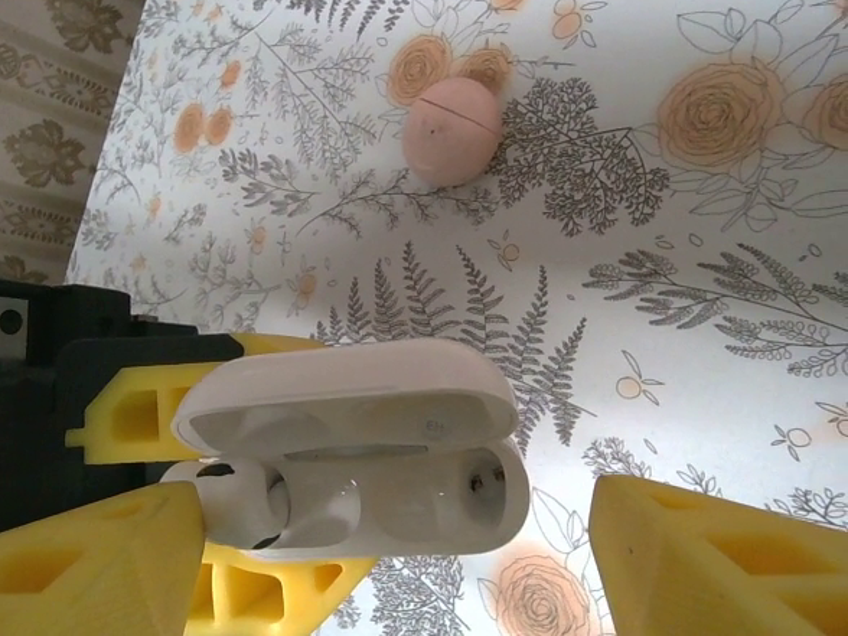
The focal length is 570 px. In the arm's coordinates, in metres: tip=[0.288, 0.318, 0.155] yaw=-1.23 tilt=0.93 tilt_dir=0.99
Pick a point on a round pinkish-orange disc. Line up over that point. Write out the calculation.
Round pinkish-orange disc: pixel (455, 133)
Spot straight below the gripper: (423, 499)
Gap right in the picture: about -0.054 m, ignoring height (the point only appears right of the landing spot because of the viewpoint)
Gap up in the picture: about 0.139 m
Picture right, in the arm's axes = (cos(yaw), sin(yaw)) = (cos(-1.23), sin(-1.23)) = (0.334, -0.942)
Picture up, in the arm's axes = (-sin(yaw), cos(yaw)) = (0.942, 0.334)
Move = gap right * picture right + gap up * picture up = -0.054 * (0.334, -0.942) + 0.139 * (0.942, 0.334) = (0.113, 0.097) m
Target = tip + move = (0.288, 0.318) + (0.113, 0.097) = (0.401, 0.415) m
Length of the move = sqrt(0.113^2 + 0.097^2) = 0.149 m
Already lined up (within 0.02 m)? 0.149 >= 0.02, so no
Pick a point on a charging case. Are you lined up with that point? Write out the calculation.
Charging case: pixel (359, 405)
Spot straight below the gripper: (423, 499)
Gap right in the picture: about 0.000 m
Gap up in the picture: about 0.016 m
Picture right, in the arm's axes = (cos(yaw), sin(yaw)) = (cos(-1.23), sin(-1.23)) = (0.334, -0.942)
Picture up, in the arm's axes = (-sin(yaw), cos(yaw)) = (0.942, 0.334)
Move = gap right * picture right + gap up * picture up = 0.000 * (0.334, -0.942) + 0.016 * (0.942, 0.334) = (0.015, 0.005) m
Target = tip + move = (0.288, 0.318) + (0.015, 0.005) = (0.303, 0.323) m
Length of the move = sqrt(0.015^2 + 0.005^2) = 0.016 m
Lined up (within 0.02 m)? 0.016 < 0.02, so yes
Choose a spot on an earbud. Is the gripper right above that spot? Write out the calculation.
Earbud: pixel (244, 508)
Spot straight below the gripper: (423, 499)
Gap right in the picture: about -0.024 m
Gap up in the picture: about -0.001 m
Picture right, in the arm's axes = (cos(yaw), sin(yaw)) = (cos(-1.23), sin(-1.23)) = (0.334, -0.942)
Picture up, in the arm's axes = (-sin(yaw), cos(yaw)) = (0.942, 0.334)
Move = gap right * picture right + gap up * picture up = -0.024 * (0.334, -0.942) + (-0.001) * (0.942, 0.334) = (-0.009, 0.022) m
Target = tip + move = (0.288, 0.318) + (-0.009, 0.022) = (0.279, 0.340) m
Length of the move = sqrt((-0.009)^2 + 0.022^2) = 0.024 m
Lined up (within 0.02 m)? 0.024 >= 0.02, so no
